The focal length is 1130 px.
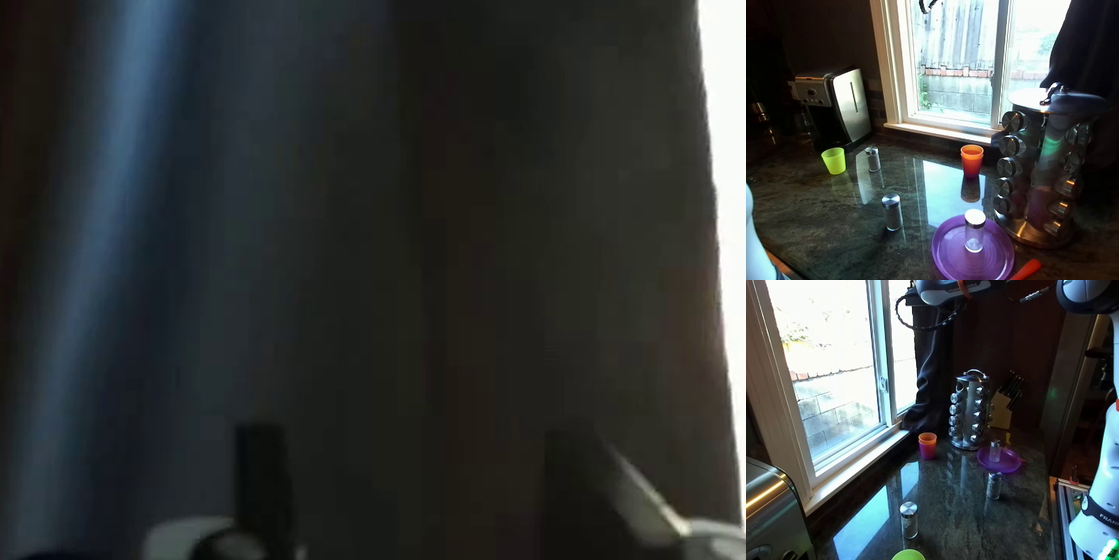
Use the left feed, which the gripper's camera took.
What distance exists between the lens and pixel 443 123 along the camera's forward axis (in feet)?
0.75

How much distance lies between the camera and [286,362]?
0.715ft

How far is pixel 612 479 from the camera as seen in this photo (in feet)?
0.50

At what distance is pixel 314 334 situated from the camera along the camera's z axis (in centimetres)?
22.0
